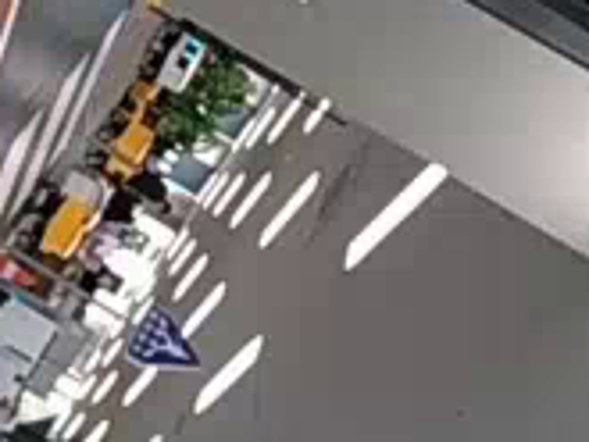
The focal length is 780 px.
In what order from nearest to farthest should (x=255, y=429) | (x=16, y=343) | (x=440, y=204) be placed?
1. (x=440, y=204)
2. (x=255, y=429)
3. (x=16, y=343)

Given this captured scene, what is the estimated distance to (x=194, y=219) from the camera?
457.84 inches

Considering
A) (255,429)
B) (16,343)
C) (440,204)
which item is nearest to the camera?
(440,204)

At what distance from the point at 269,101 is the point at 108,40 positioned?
4397 mm

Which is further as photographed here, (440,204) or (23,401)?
(23,401)

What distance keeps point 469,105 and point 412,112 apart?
181 millimetres

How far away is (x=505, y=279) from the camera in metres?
3.718

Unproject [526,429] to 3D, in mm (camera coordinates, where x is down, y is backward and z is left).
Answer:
(721, -2954, -781)

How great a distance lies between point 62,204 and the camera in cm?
960.7

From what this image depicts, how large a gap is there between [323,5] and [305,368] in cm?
333.1

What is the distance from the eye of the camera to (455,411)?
3450mm

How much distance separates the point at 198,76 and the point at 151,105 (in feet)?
2.665

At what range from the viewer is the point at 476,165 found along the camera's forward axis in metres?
2.775

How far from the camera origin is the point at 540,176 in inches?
108.18

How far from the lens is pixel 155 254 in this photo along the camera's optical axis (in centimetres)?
1127.2

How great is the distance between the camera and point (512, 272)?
3.704m

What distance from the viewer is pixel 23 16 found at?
411.3 centimetres

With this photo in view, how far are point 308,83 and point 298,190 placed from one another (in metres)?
5.858

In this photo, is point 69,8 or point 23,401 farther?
point 23,401

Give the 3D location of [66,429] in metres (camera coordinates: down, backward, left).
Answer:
(2.950, -10.692, 3.218)

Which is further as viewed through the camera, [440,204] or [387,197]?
[387,197]

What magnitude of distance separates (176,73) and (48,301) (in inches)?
147.23

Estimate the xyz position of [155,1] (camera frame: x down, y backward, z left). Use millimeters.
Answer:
(-766, -2611, 484)
